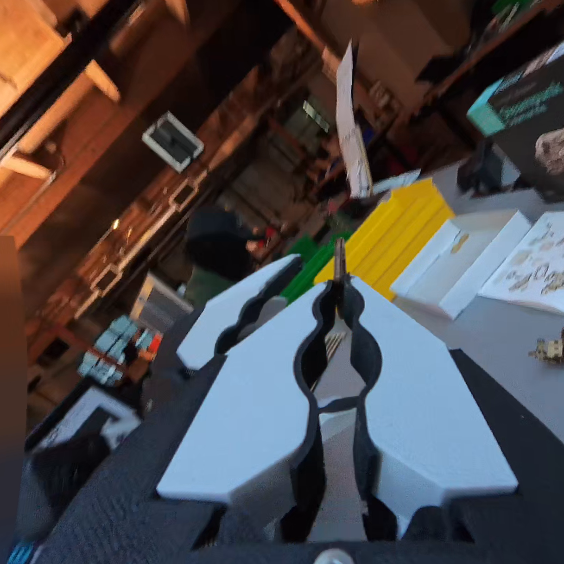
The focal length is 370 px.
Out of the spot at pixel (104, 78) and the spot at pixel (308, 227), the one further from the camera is the spot at pixel (104, 78).
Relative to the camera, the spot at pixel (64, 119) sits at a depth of 512 centimeters.
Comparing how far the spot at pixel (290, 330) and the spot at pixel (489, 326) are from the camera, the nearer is the spot at pixel (290, 330).
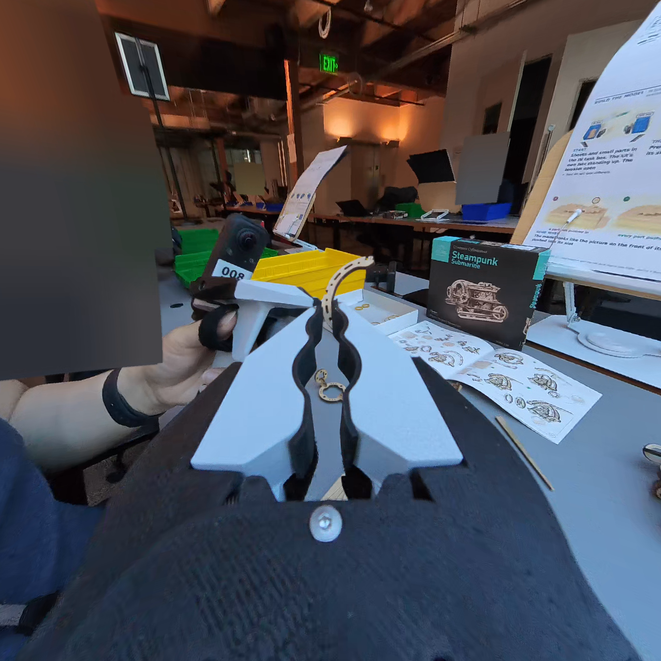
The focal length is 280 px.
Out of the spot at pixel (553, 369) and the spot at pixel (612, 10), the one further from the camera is the spot at pixel (612, 10).
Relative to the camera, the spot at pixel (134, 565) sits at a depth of 5 centimeters.
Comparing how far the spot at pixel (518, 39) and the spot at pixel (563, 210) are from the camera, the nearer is the spot at pixel (563, 210).
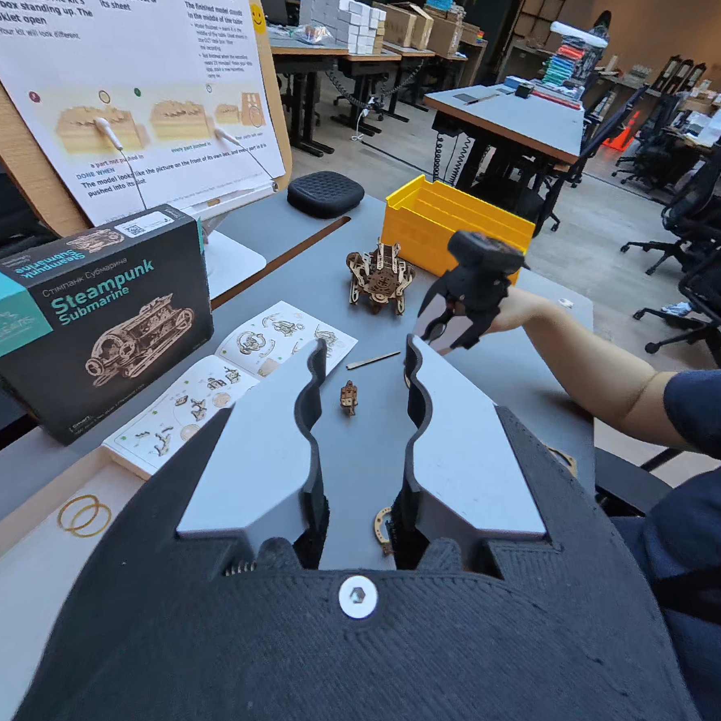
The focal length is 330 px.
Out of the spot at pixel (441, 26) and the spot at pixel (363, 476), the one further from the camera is the spot at pixel (441, 26).
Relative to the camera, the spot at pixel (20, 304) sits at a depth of 23 centimeters.
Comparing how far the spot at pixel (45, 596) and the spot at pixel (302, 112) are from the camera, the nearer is the spot at pixel (45, 596).
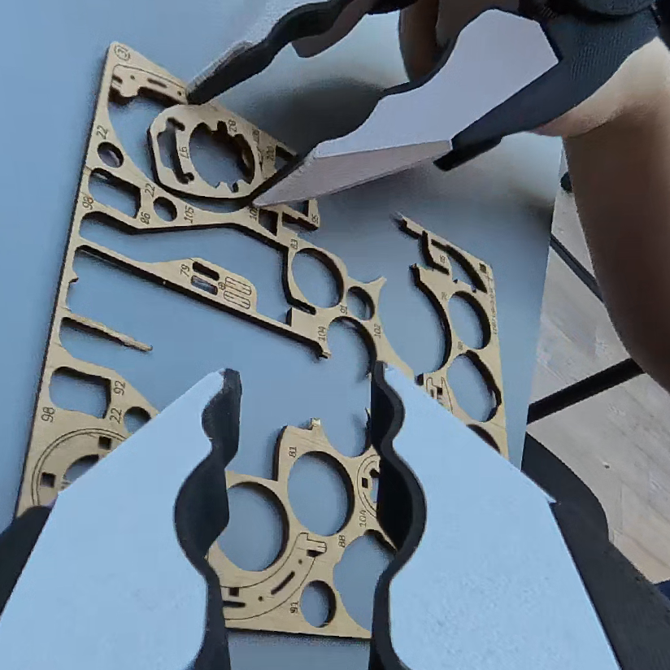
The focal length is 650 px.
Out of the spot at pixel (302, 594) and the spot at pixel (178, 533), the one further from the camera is the spot at pixel (302, 594).
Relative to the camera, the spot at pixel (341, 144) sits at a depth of 21 centimeters.
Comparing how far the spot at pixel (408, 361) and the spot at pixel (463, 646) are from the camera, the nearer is the spot at pixel (463, 646).
